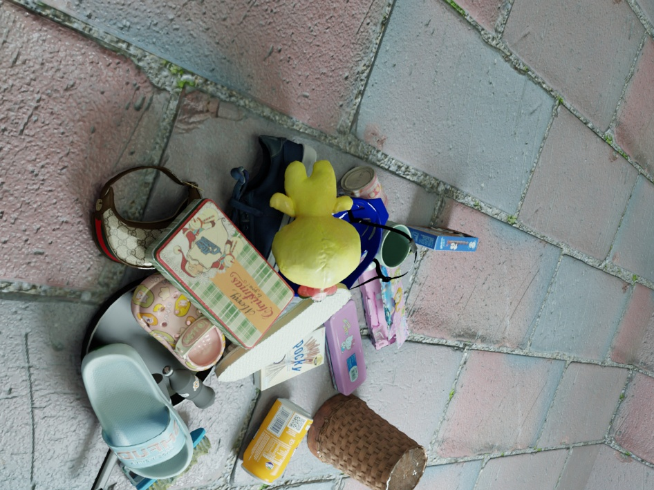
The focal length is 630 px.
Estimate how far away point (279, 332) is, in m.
1.001
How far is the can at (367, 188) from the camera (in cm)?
114.8
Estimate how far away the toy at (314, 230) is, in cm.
93.4
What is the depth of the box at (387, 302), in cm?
126.8
